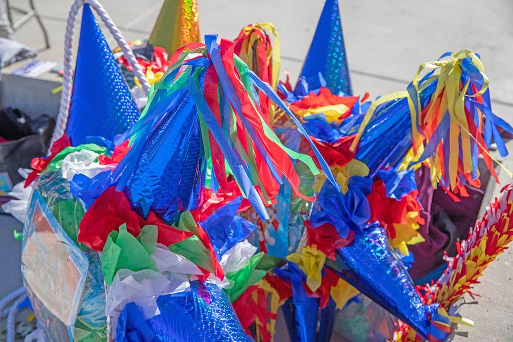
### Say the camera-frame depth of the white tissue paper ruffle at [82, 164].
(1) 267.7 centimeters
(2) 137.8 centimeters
2

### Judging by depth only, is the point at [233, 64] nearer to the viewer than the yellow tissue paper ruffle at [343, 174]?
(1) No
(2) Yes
2

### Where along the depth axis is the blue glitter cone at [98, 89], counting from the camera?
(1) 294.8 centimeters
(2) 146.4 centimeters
2

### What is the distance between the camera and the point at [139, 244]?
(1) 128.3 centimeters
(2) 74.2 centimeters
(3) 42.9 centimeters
1

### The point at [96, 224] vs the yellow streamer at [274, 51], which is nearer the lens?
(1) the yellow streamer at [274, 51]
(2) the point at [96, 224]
2

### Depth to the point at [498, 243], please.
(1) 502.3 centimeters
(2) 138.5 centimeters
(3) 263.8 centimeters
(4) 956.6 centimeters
2

